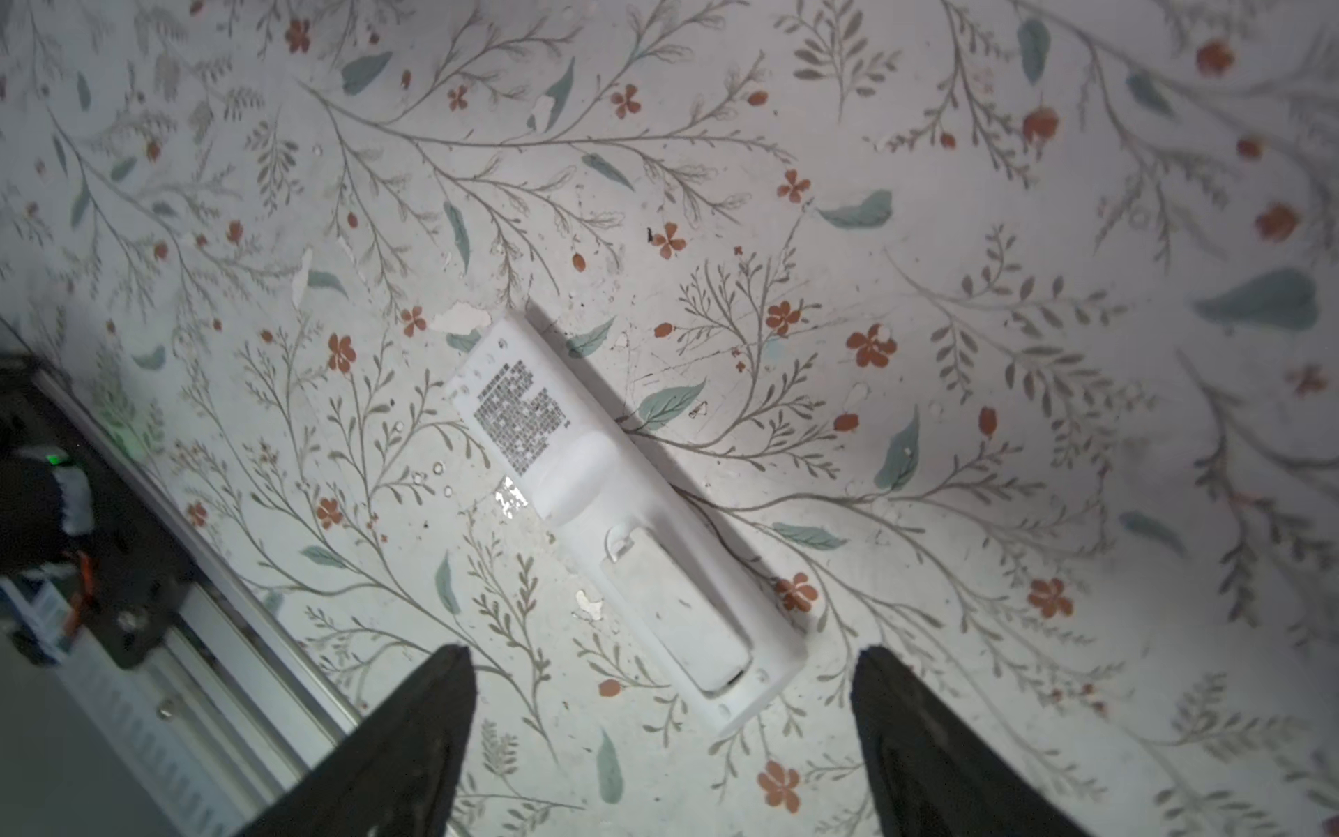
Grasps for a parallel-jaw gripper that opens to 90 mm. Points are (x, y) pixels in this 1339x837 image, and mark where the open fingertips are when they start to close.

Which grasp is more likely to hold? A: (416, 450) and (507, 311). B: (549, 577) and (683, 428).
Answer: B

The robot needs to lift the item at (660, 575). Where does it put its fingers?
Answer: [[561, 566], [674, 446]]

